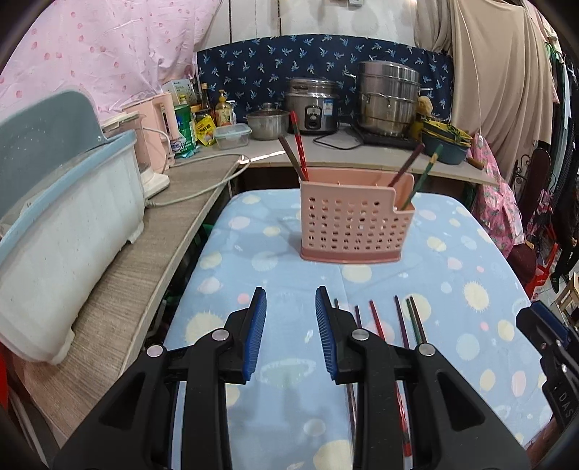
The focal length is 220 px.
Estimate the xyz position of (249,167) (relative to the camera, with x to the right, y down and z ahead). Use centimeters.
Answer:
(-13.0, -21.3, 68.1)

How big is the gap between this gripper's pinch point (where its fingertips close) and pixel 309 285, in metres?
0.22

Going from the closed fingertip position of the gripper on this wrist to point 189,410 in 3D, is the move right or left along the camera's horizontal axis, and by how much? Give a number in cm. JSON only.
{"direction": "left", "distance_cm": 2.7}

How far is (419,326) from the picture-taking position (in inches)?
10.34

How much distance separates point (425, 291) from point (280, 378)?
261 millimetres

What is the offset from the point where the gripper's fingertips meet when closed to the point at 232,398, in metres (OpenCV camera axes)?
(-0.069, 0.162, 0.075)

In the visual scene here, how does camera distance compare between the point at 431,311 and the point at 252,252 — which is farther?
the point at 252,252

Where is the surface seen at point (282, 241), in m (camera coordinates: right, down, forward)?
(-0.015, 0.014, 0.426)

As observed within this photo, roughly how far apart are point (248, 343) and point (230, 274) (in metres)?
0.30

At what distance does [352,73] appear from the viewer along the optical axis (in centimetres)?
90.9

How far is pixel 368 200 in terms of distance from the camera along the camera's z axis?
0.970ft

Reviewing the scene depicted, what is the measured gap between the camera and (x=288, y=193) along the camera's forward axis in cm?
57.6

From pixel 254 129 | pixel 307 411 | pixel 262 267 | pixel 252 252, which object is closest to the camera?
pixel 307 411

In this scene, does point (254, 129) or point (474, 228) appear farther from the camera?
point (254, 129)

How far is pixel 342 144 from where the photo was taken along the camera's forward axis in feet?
2.66

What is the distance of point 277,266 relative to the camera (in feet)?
1.23

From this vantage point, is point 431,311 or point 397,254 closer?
point 431,311

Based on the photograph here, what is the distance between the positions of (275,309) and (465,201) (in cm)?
104.5

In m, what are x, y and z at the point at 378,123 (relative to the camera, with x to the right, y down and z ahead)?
(0.359, -0.453, 0.775)

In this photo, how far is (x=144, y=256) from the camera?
1.015 feet

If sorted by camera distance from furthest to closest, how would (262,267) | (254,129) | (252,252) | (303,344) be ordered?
(254,129) > (252,252) > (262,267) > (303,344)

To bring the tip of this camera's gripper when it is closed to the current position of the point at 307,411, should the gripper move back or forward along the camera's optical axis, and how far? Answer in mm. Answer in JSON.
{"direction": "forward", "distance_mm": 63}

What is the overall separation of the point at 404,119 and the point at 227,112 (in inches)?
31.66

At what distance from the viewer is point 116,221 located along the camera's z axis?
10.41 inches

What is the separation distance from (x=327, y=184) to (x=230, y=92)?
111.3 centimetres

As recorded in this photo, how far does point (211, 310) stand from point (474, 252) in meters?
0.53

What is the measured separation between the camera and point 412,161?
0.845 ft
